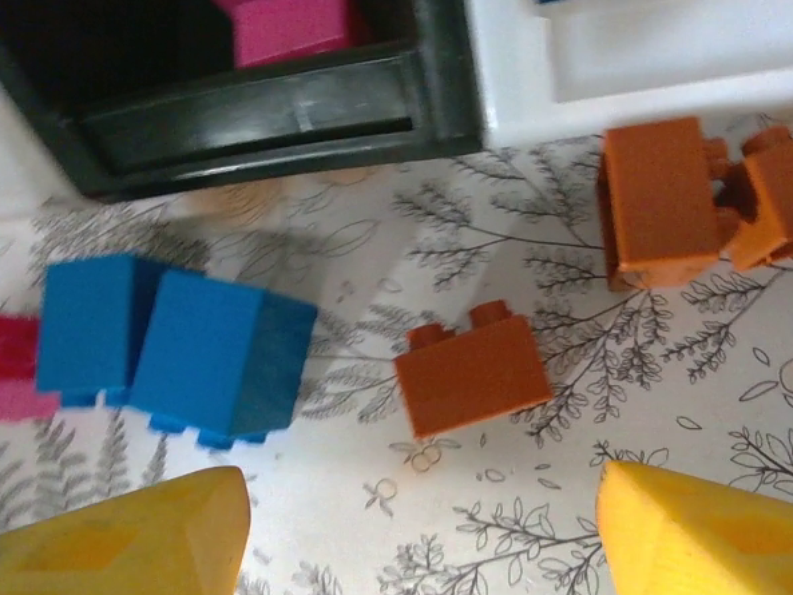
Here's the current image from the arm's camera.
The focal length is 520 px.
Would it be a mistake to describe the brown-orange lego at (782, 190) as being to the left of the brown lego at (483, 373) in this photo?
A) yes
B) no
=> A)
If a person described the brown lego at (483, 373) as being to the left of the brown-orange lego at (782, 190) here, did they make an error?
A) yes
B) no
=> B)
Suppose the image is a map with north at the top. Is the brown lego at (483, 373) north of the brown-orange lego at (782, 190)?
A) yes
B) no
=> B)
